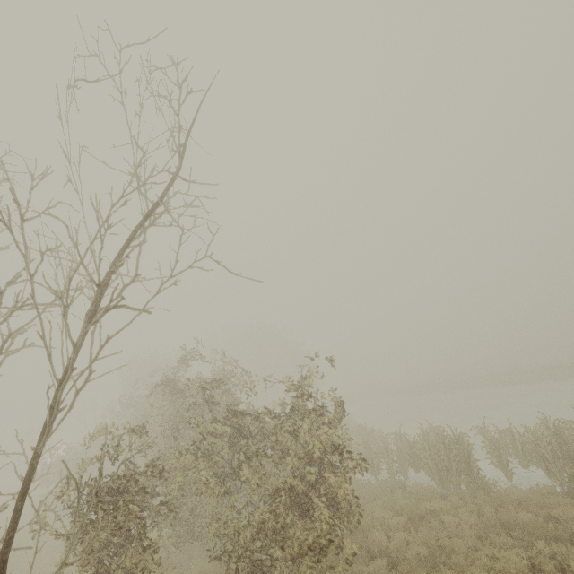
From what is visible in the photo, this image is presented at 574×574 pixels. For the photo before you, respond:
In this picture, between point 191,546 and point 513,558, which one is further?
point 191,546

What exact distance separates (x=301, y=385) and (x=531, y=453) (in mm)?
9787

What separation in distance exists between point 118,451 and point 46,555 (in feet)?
43.4

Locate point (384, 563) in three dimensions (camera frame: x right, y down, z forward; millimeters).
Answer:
(2352, 6688, 6938)

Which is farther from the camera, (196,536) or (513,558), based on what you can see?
(196,536)

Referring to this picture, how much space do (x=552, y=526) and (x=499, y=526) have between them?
1.21 meters

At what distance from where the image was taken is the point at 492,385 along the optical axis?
3400cm

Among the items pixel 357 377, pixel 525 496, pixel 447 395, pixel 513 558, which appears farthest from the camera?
pixel 357 377

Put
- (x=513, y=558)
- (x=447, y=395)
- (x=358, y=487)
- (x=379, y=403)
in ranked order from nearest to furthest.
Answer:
1. (x=513, y=558)
2. (x=358, y=487)
3. (x=447, y=395)
4. (x=379, y=403)

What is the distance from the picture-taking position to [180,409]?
1062 centimetres

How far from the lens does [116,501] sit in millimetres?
4680

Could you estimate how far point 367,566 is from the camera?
7.39 metres

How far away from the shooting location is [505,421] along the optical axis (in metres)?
20.7

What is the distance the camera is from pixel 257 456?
20.9 feet

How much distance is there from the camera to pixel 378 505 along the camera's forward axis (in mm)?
9570

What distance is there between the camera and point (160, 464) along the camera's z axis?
21.9ft

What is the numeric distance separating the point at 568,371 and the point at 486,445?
24.2 meters

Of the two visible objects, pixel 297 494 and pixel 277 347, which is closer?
pixel 297 494
